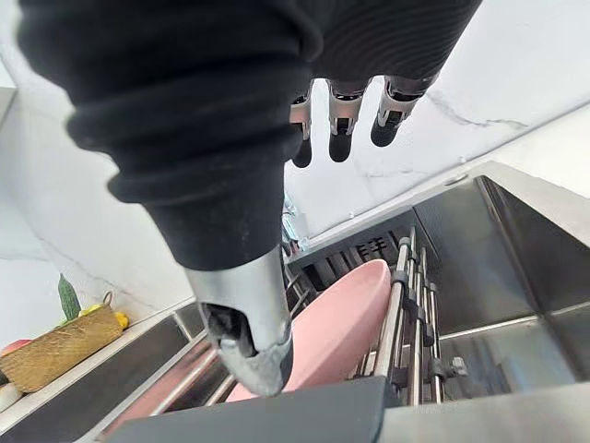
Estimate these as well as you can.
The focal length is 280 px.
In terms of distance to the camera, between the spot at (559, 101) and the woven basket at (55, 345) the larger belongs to the woven basket at (55, 345).
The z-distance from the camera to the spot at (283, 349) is 64 millimetres.
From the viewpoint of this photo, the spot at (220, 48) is 36 millimetres away.
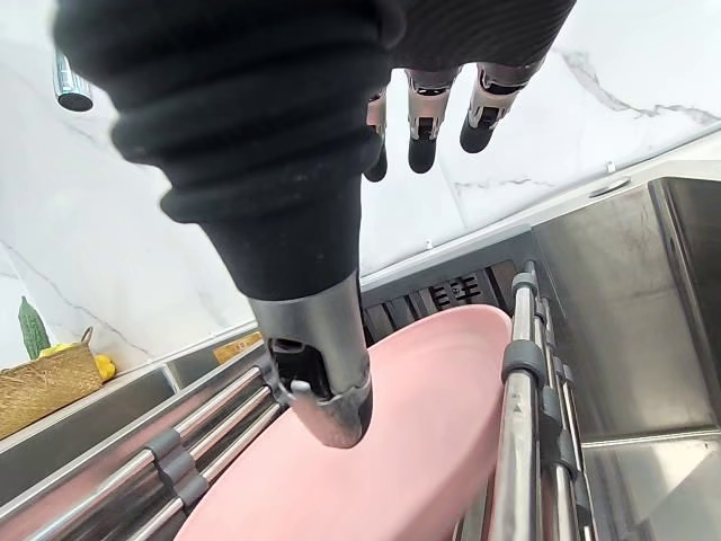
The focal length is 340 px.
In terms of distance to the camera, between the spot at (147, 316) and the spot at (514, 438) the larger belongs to the spot at (147, 316).
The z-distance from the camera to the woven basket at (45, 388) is 576 millimetres.
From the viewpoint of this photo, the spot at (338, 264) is 61 millimetres away.
